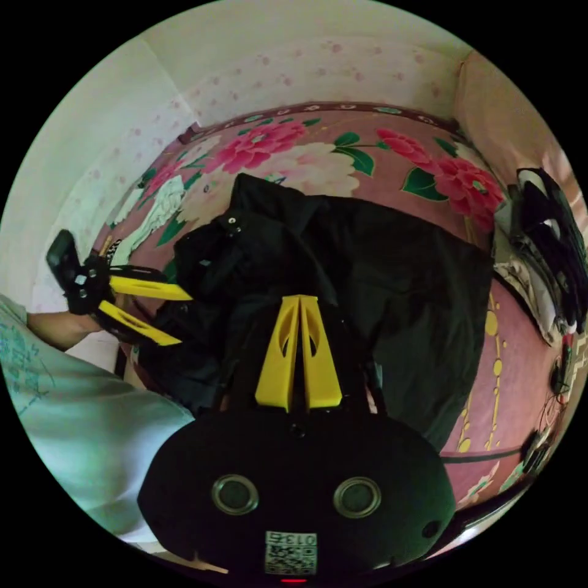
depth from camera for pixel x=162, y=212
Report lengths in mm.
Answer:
682 mm.
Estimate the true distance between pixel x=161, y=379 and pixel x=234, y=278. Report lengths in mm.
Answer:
323 mm.
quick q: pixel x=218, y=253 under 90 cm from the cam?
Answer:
Yes.
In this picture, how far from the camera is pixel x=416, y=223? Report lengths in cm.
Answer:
33.7 cm.
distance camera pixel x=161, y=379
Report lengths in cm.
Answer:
32.1 cm.
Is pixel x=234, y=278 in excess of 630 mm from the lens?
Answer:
No.
